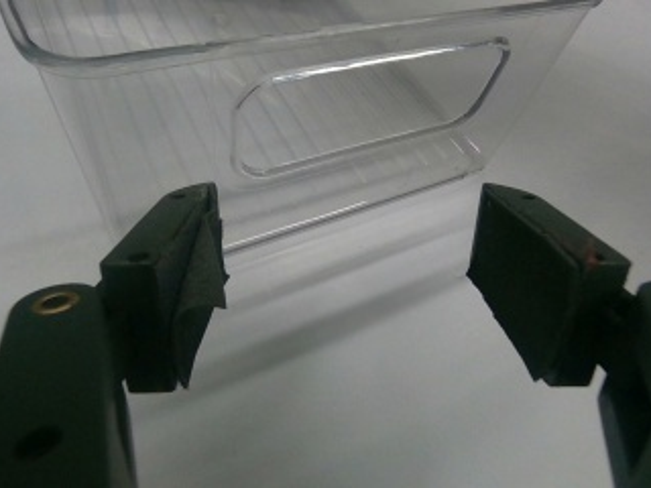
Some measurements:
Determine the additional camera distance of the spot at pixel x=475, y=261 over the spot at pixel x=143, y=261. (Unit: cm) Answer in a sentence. The distance from the camera to the spot at pixel x=475, y=261 minus the distance to the spot at pixel x=143, y=261 comes out to 3.6 cm.
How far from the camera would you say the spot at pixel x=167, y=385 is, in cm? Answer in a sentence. The spot at pixel x=167, y=385 has a depth from the camera of 7.8 cm.
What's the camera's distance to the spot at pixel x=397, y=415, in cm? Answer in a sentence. Measured from the camera, the spot at pixel x=397, y=415 is 13.0 cm away.
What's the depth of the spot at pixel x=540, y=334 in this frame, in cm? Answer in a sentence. In camera coordinates, the spot at pixel x=540, y=334 has a depth of 8.4 cm.
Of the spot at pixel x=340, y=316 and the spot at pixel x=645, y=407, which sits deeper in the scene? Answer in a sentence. Measured from the camera, the farther of the spot at pixel x=340, y=316 and the spot at pixel x=645, y=407 is the spot at pixel x=340, y=316.
